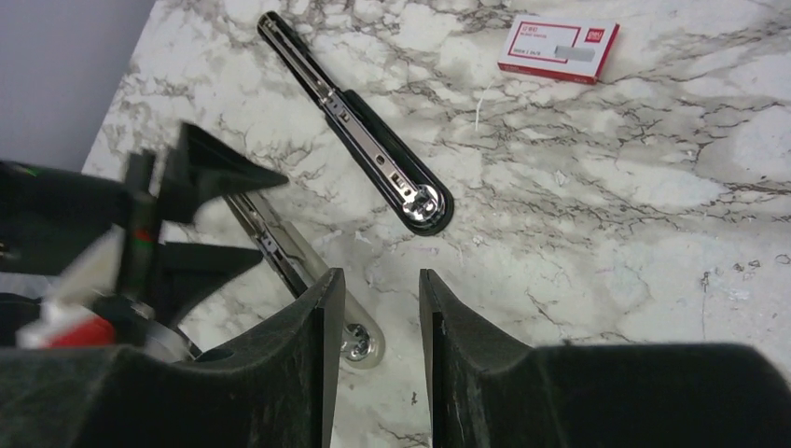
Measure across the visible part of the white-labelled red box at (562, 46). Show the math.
Physical span ≈ 6.9 cm
Edge pixels: (507, 38), (608, 54)
Span in the image = √((608 − 507)² + (54 − 38)²) = 102 px
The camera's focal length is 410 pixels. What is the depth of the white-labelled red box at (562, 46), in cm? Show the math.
Distance = focal length × physical span ÷ span in the image = 410 × 6.9 ÷ 102 = 27.7 cm
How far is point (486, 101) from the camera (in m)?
0.304
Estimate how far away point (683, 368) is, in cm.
3.2
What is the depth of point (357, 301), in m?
0.323
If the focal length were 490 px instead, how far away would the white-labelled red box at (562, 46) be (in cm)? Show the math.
Distance = focal length × physical span ÷ span in the image = 490 × 6.9 ÷ 102 = 33.1 cm
